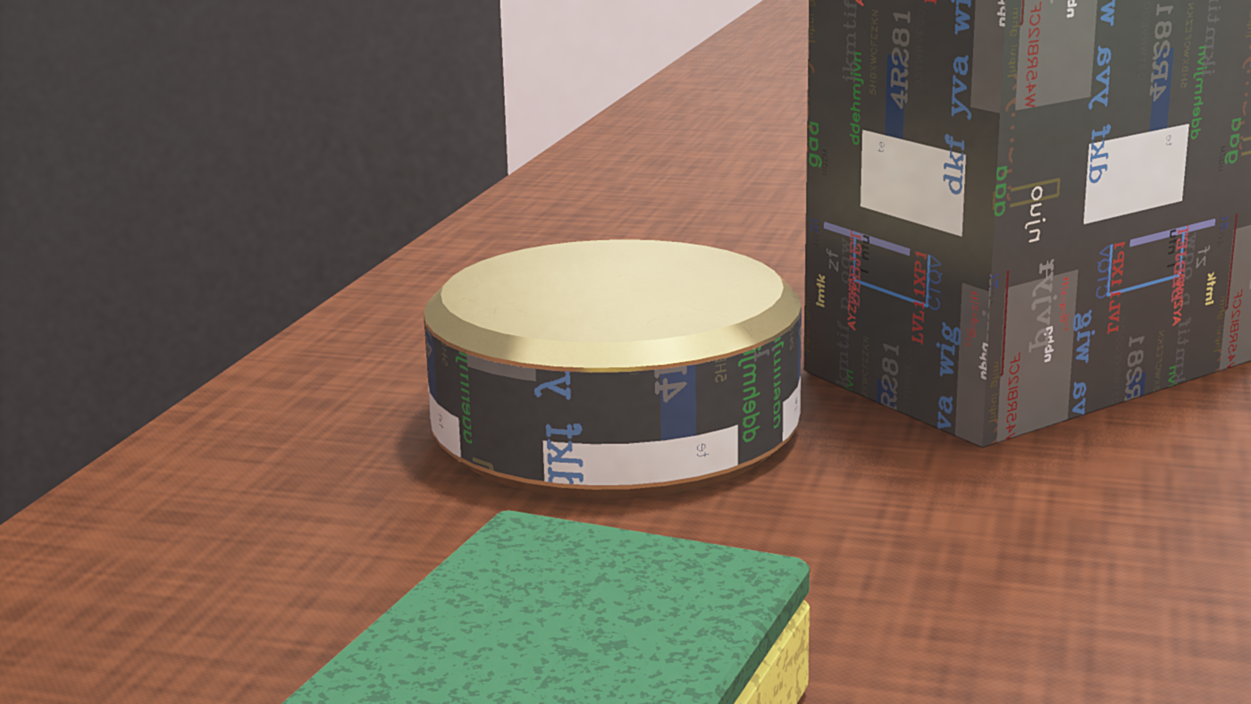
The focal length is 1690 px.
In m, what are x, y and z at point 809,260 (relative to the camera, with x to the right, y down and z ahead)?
(0.045, -0.023, 0.414)

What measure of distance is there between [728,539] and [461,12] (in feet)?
2.913

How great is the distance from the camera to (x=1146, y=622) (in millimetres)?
301

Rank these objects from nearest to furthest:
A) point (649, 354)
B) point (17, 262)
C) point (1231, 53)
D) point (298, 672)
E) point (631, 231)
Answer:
1. point (298, 672)
2. point (649, 354)
3. point (1231, 53)
4. point (631, 231)
5. point (17, 262)

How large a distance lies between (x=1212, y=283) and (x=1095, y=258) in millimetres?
45

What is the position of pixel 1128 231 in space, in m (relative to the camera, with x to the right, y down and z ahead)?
(0.115, -0.027, 0.384)

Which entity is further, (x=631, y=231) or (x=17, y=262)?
(x=17, y=262)

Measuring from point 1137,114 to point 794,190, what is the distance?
0.232 metres

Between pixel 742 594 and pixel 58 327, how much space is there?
21.71 inches

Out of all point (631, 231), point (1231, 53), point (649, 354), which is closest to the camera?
point (649, 354)

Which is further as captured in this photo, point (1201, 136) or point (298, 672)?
point (1201, 136)

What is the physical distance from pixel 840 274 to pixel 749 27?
1.894 ft

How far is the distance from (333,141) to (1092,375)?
67.6 centimetres

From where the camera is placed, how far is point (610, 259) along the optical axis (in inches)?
15.77

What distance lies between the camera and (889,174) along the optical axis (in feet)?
1.257

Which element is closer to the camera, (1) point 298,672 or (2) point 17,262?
(1) point 298,672

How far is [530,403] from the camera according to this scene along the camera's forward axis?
1.142 ft

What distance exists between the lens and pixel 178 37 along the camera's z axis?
820mm

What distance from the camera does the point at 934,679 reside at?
0.284 meters

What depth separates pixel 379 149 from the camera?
1.055m

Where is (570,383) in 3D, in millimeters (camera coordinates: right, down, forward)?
(-11, 6, 344)

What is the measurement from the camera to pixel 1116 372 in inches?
15.58

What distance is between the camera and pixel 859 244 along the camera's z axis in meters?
0.397
